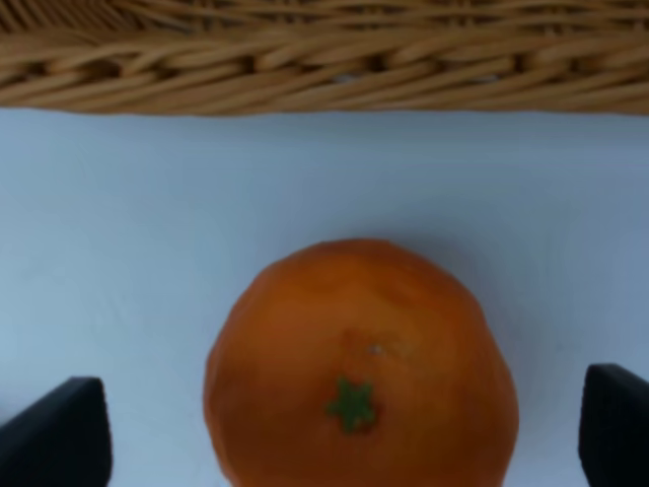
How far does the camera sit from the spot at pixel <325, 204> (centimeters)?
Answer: 19.7
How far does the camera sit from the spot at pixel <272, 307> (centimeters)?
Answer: 14.8
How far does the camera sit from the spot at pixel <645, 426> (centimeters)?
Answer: 9.7
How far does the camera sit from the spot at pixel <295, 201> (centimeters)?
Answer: 19.8
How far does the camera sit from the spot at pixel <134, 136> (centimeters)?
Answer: 20.7
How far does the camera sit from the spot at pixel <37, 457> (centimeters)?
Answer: 9.3
